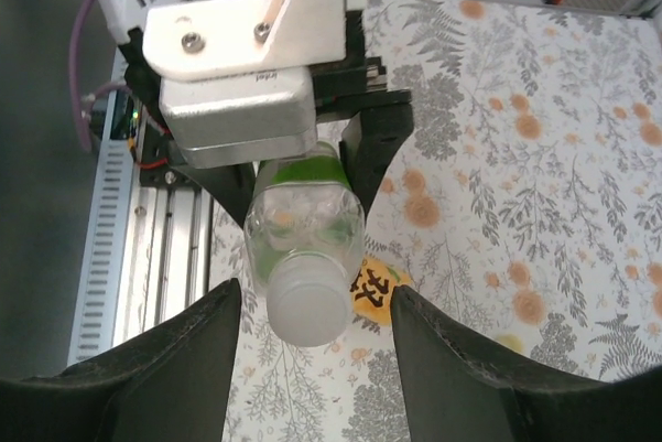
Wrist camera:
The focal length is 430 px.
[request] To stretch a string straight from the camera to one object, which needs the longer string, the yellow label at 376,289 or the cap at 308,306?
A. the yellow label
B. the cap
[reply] A.
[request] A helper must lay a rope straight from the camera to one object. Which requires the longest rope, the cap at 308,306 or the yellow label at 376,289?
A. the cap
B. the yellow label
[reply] B.
